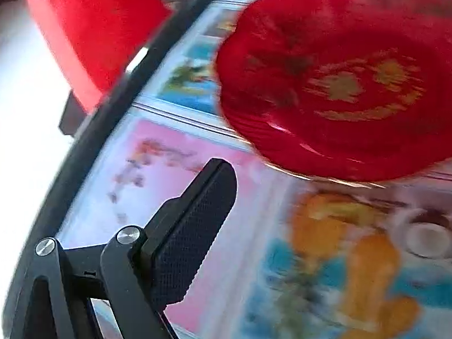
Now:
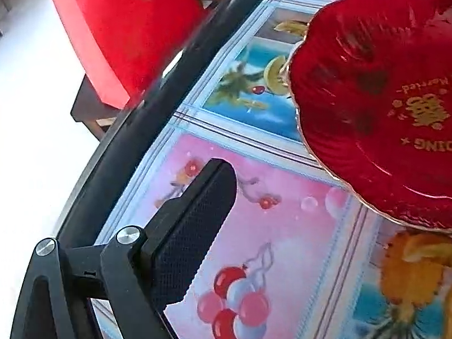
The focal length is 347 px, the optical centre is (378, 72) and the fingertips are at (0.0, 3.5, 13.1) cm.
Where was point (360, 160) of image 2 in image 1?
[278, 132]
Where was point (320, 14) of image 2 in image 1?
[247, 9]
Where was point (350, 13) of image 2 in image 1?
[274, 6]
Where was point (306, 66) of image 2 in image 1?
[233, 54]
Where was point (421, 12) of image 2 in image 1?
[339, 0]
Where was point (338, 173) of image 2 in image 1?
[257, 144]
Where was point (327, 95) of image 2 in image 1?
[251, 78]
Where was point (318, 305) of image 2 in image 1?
[237, 258]
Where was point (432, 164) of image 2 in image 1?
[344, 133]
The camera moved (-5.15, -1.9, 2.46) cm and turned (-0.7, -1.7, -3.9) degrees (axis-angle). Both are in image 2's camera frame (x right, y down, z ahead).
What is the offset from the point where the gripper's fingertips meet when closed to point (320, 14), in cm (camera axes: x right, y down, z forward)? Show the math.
Same point in image 1: (247, 9)
Lens distortion: too large to triangulate
Depth by eye ≈ 22.2 cm
Right of the camera = (x - centre x) × depth / focal length = (320 - 378) × 22.2 / 347 = -3.7 cm
Down from the camera = (y - centre y) × depth / focal length = (14 - 72) × 22.2 / 347 = -3.7 cm
From the fingertips = (right, down, depth) - fingertips = (-3.7, -3.7, 22.2) - (0.0, 3.5, 13.1) = (-3.7, -7.2, 9.1) cm
If I closed now, would that point be between the fingertips? no
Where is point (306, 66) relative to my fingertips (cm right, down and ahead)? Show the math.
Same point in image 1: (233, 54)
Lens distortion: too large to triangulate
Depth by eye ≈ 20.4 cm
Right of the camera = (x - centre x) × depth / focal length = (306 - 378) × 20.4 / 347 = -4.2 cm
Down from the camera = (y - centre y) × depth / focal length = (66 - 72) × 20.4 / 347 = -0.4 cm
From the fingertips = (right, down, depth) - fingertips = (-4.2, -0.4, 20.4) - (0.0, 3.5, 13.1) = (-4.2, -3.9, 7.3) cm
If I closed now, would that point be between the fingertips? no
